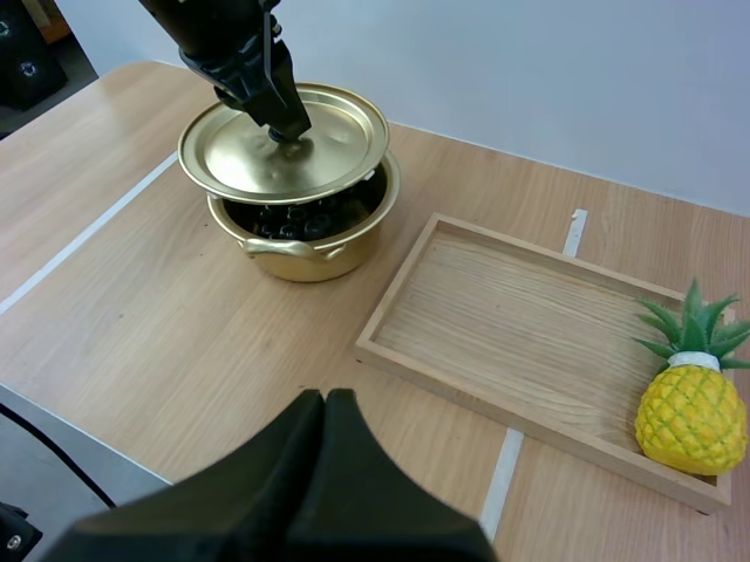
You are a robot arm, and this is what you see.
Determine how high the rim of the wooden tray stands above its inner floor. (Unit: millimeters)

16 mm.

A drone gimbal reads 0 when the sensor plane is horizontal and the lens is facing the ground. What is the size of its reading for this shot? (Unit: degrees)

37°.

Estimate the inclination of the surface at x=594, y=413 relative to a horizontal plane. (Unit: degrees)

1°.

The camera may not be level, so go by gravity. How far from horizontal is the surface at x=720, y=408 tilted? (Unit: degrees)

2°.

